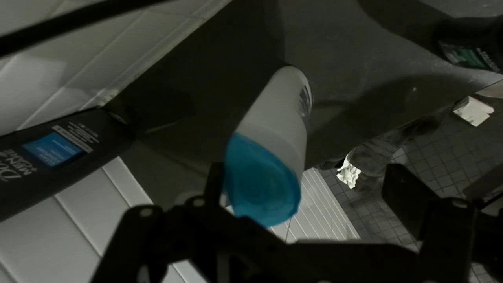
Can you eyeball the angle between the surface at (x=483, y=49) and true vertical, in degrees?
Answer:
1 deg
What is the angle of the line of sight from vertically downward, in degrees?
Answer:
24 deg
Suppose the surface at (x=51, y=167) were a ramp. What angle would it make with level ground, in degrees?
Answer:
87 deg
